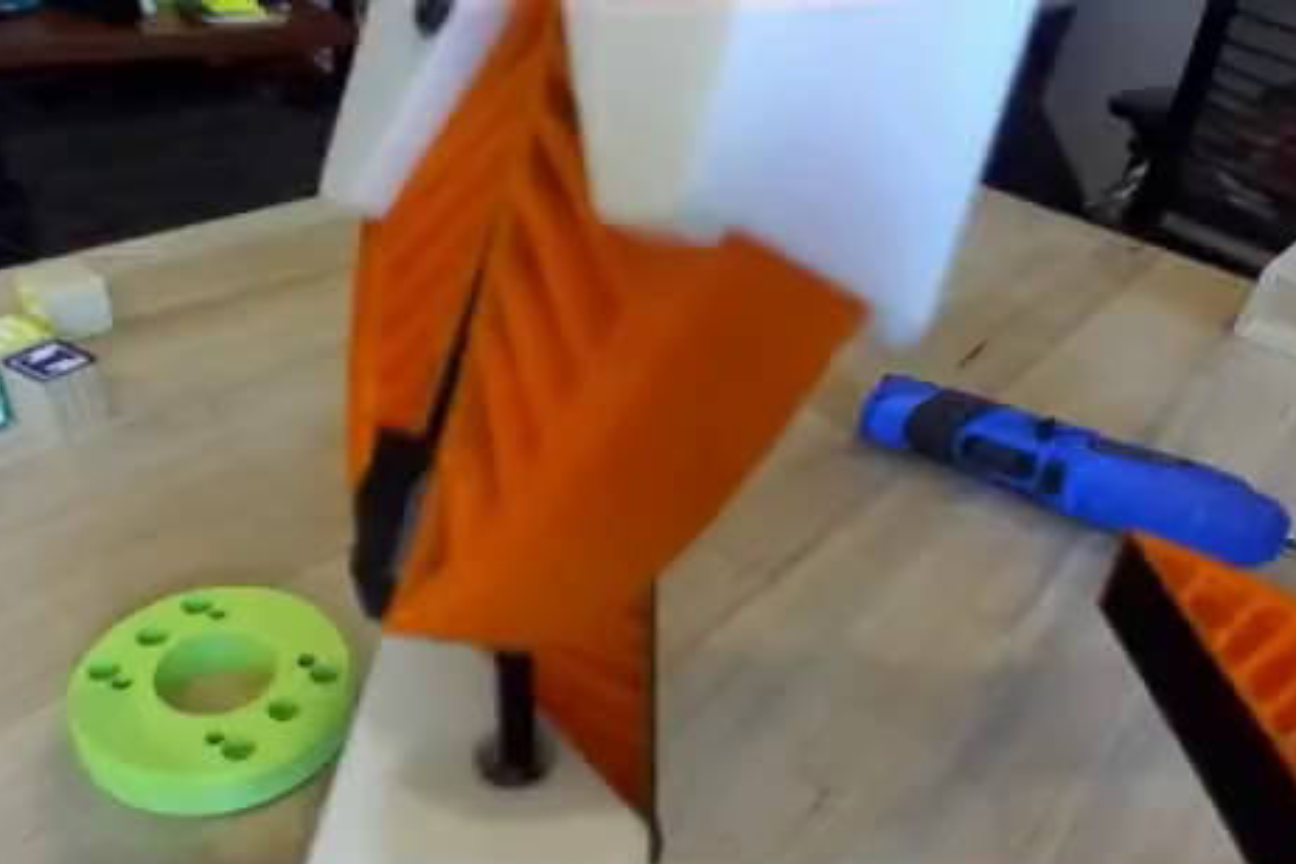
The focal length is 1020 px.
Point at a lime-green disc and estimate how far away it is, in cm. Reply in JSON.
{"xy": [186, 758], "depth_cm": 31.8}
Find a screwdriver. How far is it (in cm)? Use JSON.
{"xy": [1095, 478], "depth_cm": 50.0}
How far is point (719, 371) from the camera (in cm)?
8.7
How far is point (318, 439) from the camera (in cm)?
49.6
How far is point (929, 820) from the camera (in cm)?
36.3
